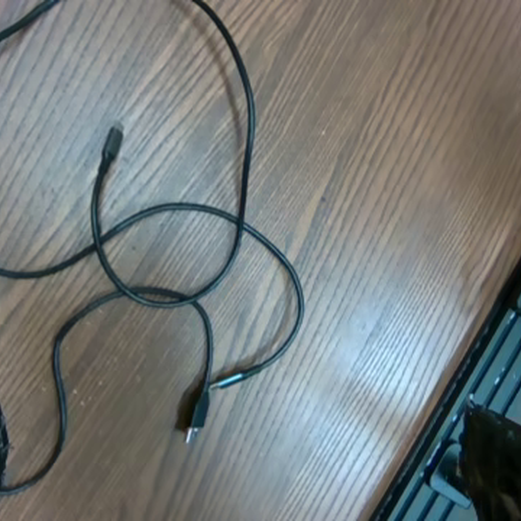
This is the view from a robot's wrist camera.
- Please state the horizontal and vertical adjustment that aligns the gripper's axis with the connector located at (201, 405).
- 1.2 inches left, 7.7 inches down
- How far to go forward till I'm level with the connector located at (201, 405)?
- 8.4 inches
